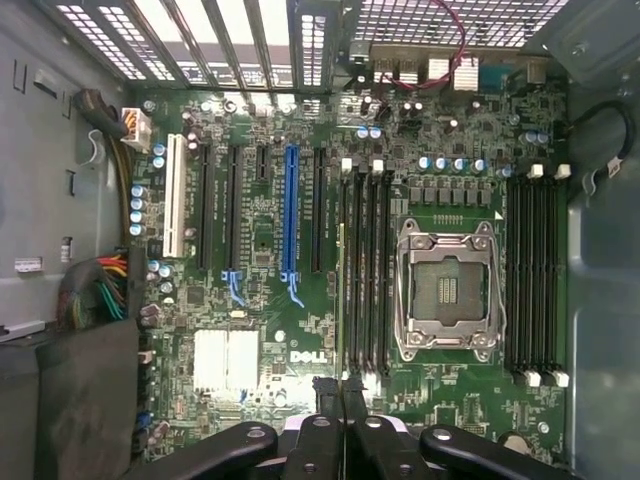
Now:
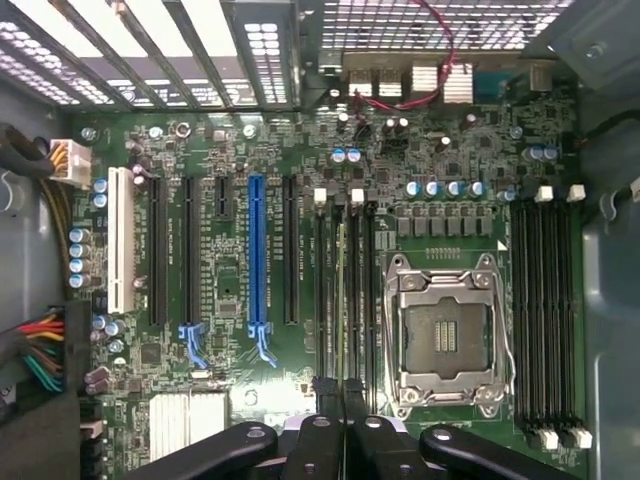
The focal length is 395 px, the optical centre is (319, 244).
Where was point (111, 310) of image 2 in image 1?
[166, 254]
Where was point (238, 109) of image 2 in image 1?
[276, 90]
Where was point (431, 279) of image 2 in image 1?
[437, 240]
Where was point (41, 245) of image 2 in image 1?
[108, 197]
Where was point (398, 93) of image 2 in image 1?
[415, 81]
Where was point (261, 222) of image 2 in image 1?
[295, 186]
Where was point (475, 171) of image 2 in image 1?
[478, 151]
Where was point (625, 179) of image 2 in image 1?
[604, 160]
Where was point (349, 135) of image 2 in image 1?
[371, 116]
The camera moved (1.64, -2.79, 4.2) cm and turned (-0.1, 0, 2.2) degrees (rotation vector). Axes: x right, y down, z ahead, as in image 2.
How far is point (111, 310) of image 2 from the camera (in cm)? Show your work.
Match in image 1: (166, 254)
Lens distortion: small
Corrected for the turn = (166, 254) rotated by (0.1, 0, -2.2) degrees = (166, 259)
Disparity in x = 166 - 111 = 55 px
Pixels from centre = 166 - 319 = -153 px
Depth = (focal length * move right - pixels from centre * move ahead) / disparity = (395 * 1.64 - (-153) * 4.2) / 55 = (647.8 - (-642.6)) / 55 = 1290.4 / 55 = 23.5 cm
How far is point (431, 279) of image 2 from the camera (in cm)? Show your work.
Match in image 1: (437, 240)
Lens distortion: small
Corrected for the turn = (437, 240) rotated by (0.1, 0, -2.2) degrees = (437, 235)
Disparity in y = 235 - 279 = -44 px
Pixels from centre = 235 - 244 = -9 px
Depth = (focal length * move down - pixels from centre * move ahead) / disparity = (395 * (-2.79) - (-9) * 4.2) / (-44) = (-1102.05 - (-37.8)) / (-44) = -1064.25 / (-44) = 24.2 cm
